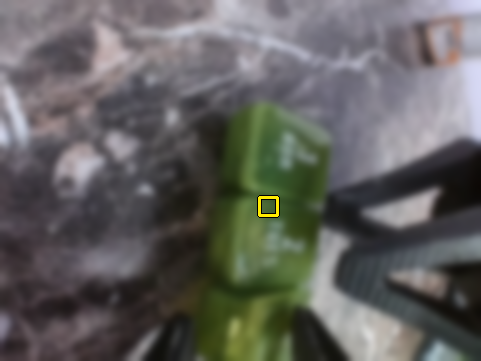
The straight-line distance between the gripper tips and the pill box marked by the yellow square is 3.8 cm.
